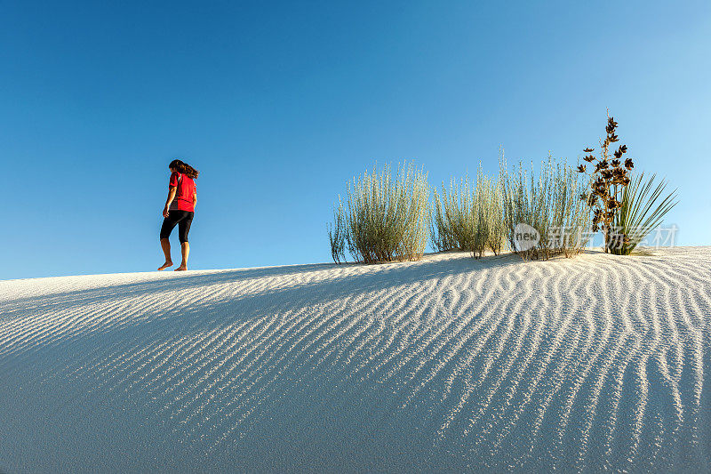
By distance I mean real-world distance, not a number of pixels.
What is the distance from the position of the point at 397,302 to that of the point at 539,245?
222 cm

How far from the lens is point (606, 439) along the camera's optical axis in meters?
1.88

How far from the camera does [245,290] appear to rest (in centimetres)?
425

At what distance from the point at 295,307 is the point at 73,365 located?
5.32 ft

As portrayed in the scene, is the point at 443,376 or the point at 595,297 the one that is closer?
the point at 443,376

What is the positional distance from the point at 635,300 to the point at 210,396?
3.00 m

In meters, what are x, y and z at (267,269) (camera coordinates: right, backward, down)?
(-1.24, -6.09, 0.46)

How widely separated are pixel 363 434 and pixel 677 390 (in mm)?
1528

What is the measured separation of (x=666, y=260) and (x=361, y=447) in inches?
159

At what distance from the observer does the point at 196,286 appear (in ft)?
15.2

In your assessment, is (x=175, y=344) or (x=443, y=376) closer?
(x=443, y=376)

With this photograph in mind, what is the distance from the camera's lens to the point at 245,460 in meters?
2.04

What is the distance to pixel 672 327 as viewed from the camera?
270cm

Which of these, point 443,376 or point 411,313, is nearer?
point 443,376

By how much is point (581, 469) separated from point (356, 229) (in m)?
4.92

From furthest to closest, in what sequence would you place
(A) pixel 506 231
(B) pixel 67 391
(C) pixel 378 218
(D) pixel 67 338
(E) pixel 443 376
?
(C) pixel 378 218, (A) pixel 506 231, (D) pixel 67 338, (B) pixel 67 391, (E) pixel 443 376

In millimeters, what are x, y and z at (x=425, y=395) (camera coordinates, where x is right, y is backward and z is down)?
(362, -2254, 822)

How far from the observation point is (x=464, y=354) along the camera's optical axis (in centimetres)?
256

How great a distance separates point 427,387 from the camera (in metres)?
2.31

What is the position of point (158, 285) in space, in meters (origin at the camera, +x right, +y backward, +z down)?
(-2.24, -4.93, 0.56)

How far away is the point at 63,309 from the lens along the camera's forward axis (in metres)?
4.33

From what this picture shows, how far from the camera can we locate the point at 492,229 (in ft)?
17.4

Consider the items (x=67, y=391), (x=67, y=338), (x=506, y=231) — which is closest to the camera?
(x=67, y=391)
